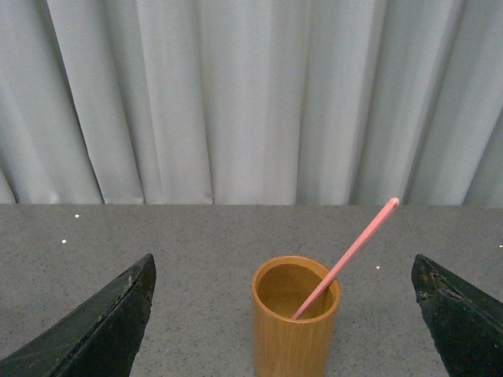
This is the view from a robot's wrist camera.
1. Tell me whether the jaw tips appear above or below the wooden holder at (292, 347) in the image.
above
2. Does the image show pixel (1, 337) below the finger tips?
yes
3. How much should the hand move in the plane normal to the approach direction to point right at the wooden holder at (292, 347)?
right: 1.1 inches, then down: 7.1 inches
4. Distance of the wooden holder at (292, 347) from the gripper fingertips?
8.0 inches
